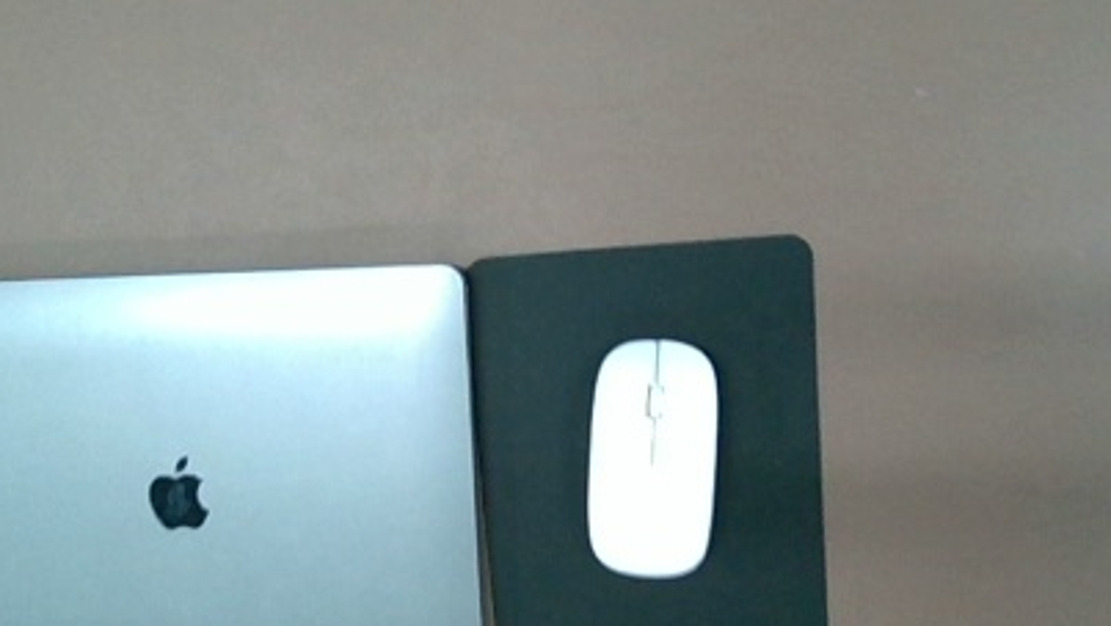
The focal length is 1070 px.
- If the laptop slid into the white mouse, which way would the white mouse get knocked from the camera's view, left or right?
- right
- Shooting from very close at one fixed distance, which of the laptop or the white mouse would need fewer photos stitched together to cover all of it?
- the white mouse
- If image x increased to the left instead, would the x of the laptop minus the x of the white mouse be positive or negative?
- positive
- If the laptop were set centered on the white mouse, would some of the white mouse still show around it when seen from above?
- no
